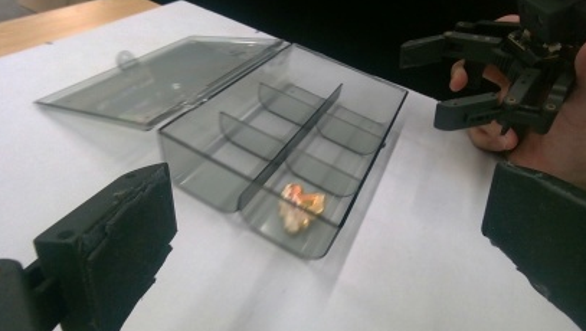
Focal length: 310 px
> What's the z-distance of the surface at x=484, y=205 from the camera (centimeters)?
Roughly 26.1 centimeters.
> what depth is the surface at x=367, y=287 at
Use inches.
Estimated at 7.5 inches.
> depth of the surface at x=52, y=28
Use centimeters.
It's roughly 36.1 centimeters from the lens.
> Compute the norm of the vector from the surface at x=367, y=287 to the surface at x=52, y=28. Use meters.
Roughly 0.433 meters.
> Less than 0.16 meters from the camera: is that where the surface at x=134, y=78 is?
no
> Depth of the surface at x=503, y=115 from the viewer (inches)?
It's 8.6 inches away.
